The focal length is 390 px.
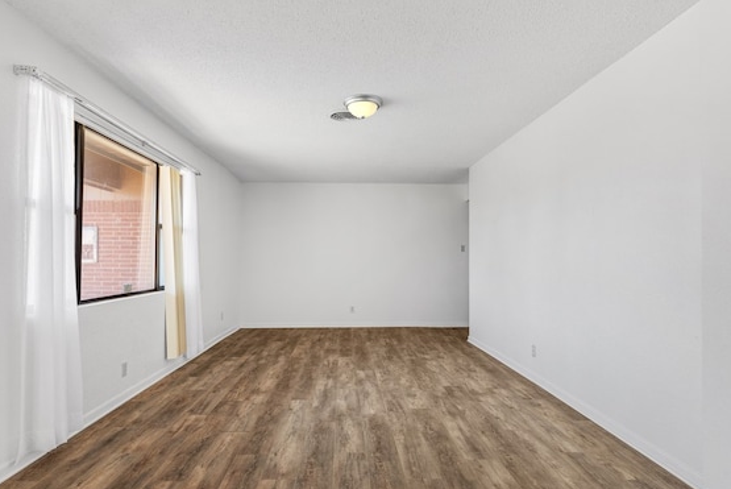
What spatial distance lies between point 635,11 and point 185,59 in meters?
2.79

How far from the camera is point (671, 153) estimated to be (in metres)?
2.37

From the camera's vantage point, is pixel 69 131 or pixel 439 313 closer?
pixel 69 131

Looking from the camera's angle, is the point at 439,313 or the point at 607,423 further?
the point at 439,313

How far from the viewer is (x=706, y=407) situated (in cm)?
178

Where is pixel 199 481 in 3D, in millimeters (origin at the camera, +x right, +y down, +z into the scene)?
(-900, 1281, 2060)

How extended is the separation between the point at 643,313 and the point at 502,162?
2704 millimetres

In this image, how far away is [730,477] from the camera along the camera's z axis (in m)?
1.66

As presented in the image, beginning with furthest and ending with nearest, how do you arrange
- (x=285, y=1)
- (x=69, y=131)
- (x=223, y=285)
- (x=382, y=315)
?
1. (x=382, y=315)
2. (x=223, y=285)
3. (x=69, y=131)
4. (x=285, y=1)

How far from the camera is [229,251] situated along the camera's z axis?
21.0ft

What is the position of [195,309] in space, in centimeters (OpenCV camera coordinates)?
(-203, 77, 457)

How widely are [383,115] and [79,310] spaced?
119 inches

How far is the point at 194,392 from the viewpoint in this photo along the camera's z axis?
11.5 ft

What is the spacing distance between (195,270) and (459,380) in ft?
10.5

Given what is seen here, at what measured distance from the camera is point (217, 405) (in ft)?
10.5

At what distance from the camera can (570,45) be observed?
2598mm

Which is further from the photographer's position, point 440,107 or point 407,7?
point 440,107

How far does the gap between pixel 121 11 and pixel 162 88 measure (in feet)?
3.44

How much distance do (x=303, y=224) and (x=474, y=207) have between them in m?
3.10

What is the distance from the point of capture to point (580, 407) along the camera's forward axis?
3140 mm

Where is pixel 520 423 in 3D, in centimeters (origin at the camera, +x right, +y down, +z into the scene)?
(114, 132, 291)

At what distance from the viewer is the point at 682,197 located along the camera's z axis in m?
2.29

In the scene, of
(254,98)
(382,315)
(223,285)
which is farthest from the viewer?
(382,315)
